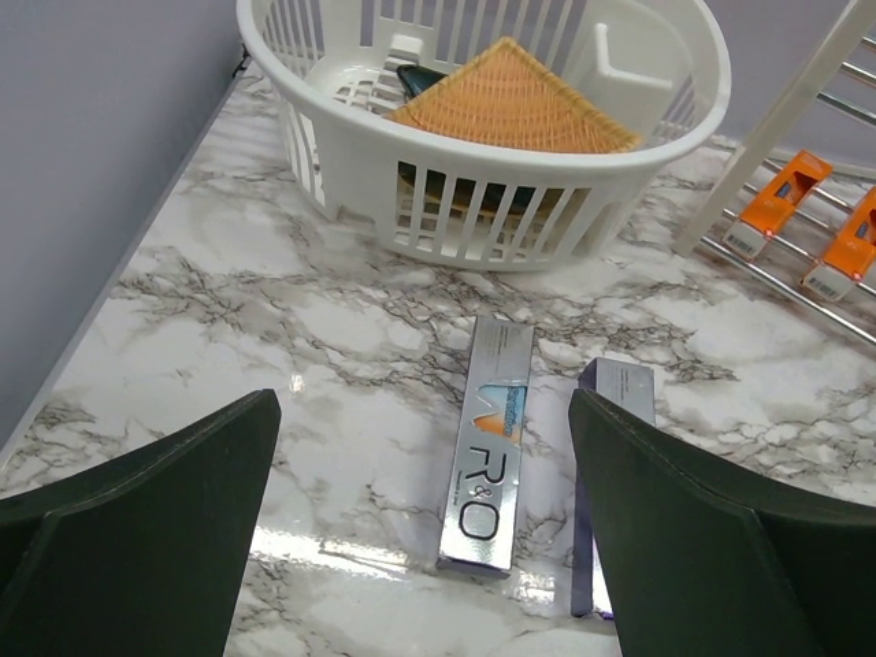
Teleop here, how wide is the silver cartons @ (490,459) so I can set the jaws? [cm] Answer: Somewhere near 4.5 cm.
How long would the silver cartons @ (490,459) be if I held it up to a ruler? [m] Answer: It comes to about 0.184 m.
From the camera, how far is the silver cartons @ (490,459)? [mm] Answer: Its depth is about 369 mm.
